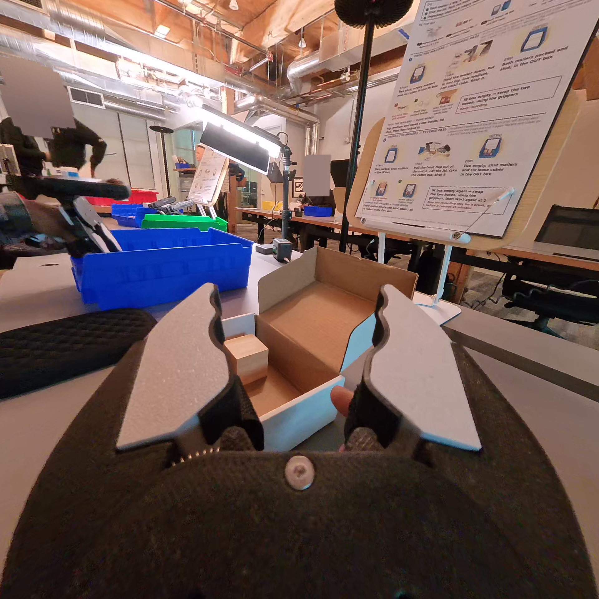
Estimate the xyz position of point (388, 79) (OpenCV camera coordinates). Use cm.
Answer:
(148.7, -366.7, 418.1)

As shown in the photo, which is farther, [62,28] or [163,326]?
[62,28]

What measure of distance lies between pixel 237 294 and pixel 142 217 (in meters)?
1.080

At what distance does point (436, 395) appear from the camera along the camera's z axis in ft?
0.229

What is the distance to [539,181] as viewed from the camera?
0.357 m

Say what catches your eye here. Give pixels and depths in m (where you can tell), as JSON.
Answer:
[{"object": "open mailer box", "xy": [298, 417], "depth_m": 0.202}, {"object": "stand", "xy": [447, 268]}, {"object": "blue bin", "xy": [162, 268], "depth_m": 0.424}]

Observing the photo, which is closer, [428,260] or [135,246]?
[135,246]

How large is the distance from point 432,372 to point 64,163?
0.579 m

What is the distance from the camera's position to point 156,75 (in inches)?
194.46

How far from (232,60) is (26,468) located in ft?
20.144

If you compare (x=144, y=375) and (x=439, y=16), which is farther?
(x=439, y=16)

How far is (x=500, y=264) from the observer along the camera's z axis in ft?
4.865

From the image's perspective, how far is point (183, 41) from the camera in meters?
4.006

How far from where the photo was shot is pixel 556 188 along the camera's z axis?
4.971 m

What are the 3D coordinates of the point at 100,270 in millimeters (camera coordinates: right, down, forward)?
(-291, -42, 368)

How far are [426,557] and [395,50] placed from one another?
5.805 meters

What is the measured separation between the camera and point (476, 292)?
300.3 cm

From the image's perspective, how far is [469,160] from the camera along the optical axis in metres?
0.419
